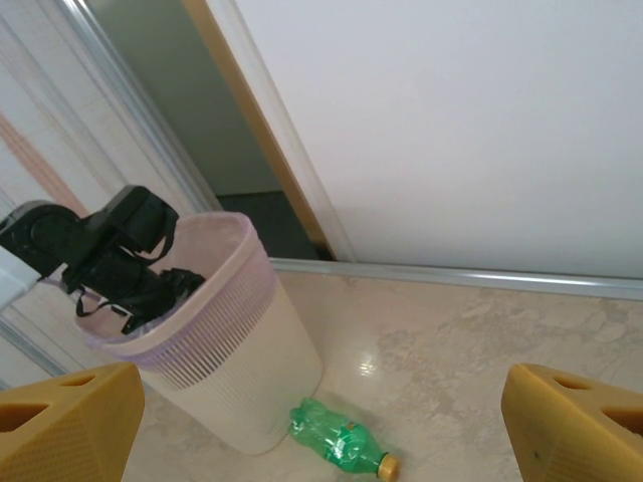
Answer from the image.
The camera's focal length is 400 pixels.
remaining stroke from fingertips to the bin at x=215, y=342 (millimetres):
307
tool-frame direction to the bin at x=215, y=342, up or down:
down
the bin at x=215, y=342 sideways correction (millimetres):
132 left
